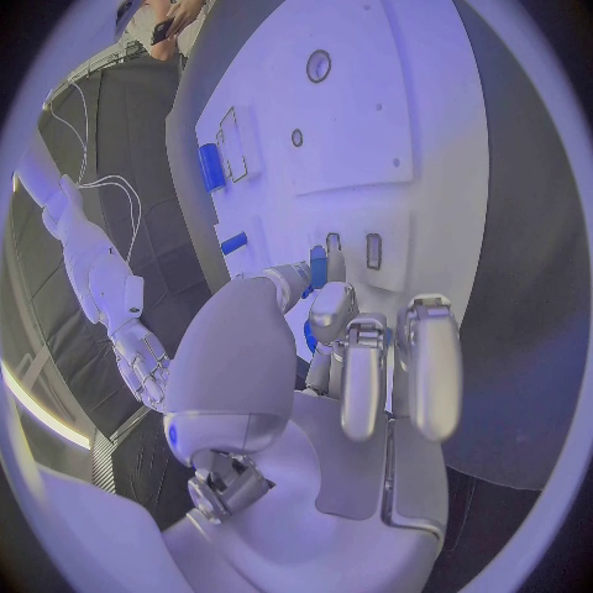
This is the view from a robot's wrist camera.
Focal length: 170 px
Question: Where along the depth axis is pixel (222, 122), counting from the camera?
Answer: 148 mm, roughly.

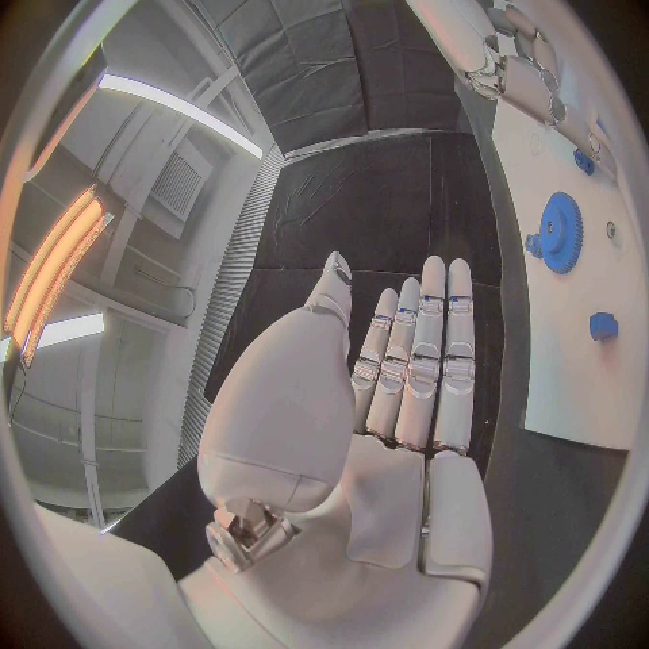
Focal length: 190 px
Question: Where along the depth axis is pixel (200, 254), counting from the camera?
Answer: 1608 mm, roughly.

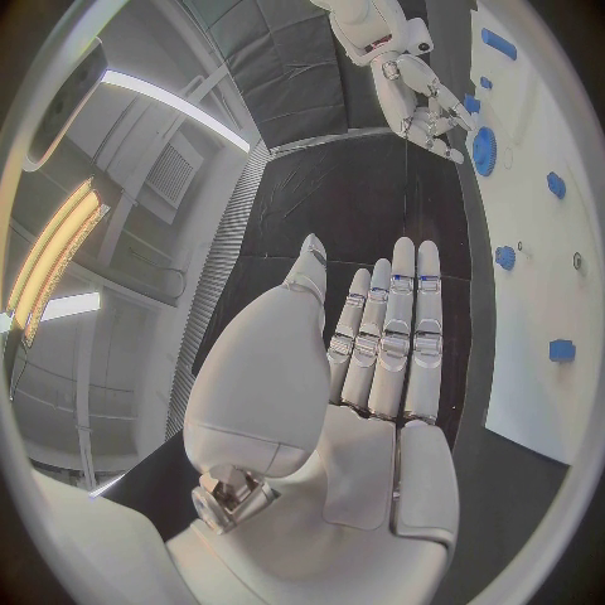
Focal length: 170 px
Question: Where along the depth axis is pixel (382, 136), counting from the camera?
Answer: 802 mm, roughly.

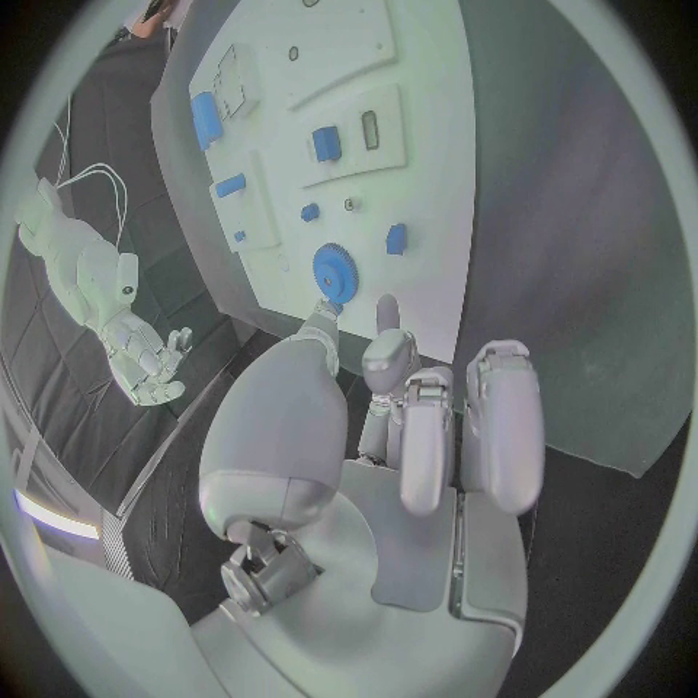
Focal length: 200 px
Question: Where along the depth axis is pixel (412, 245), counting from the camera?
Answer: 162 mm, roughly.

